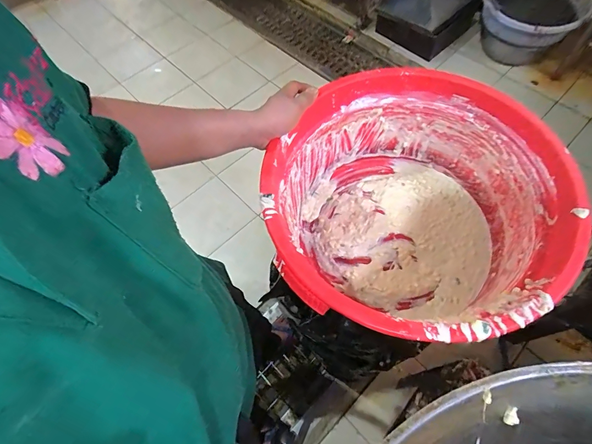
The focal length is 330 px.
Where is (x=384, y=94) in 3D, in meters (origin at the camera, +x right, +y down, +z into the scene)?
(0.160, -0.228, 0.578)

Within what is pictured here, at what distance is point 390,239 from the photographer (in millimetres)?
618

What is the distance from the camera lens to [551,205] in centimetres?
45.9

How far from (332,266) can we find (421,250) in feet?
0.555

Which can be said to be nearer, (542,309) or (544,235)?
(542,309)

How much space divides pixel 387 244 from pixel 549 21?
5.381 ft

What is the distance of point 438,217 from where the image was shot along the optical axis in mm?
621

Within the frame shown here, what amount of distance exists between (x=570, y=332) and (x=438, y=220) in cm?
58.0

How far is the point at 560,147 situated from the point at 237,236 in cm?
126.7

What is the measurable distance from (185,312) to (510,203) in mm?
532

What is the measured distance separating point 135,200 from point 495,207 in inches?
22.96

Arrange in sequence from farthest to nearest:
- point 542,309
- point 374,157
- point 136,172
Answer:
point 374,157
point 542,309
point 136,172

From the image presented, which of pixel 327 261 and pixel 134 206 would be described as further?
pixel 327 261

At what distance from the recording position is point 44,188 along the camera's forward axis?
7.08 inches

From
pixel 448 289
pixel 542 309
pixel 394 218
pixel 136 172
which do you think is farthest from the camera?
pixel 394 218

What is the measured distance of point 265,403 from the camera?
3.796 ft

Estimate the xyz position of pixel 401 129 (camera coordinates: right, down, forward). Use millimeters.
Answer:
(210, -183, 639)

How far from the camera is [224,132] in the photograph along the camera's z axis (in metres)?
0.456

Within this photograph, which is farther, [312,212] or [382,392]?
[382,392]

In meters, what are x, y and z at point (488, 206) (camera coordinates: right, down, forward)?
(0.362, -0.030, 0.599)

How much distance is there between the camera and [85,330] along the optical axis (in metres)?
0.178

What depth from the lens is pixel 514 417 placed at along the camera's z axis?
1.343ft

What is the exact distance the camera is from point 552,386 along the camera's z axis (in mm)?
385
